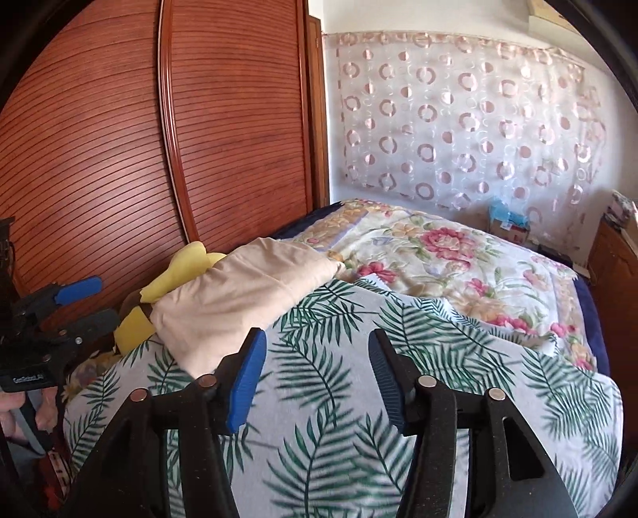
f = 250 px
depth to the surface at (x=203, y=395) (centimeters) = 6.7
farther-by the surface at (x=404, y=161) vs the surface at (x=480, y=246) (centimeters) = 75.1
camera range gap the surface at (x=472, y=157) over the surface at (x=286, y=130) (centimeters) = 37.0
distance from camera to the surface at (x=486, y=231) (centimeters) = 147.4
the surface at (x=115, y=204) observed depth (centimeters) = 52.8
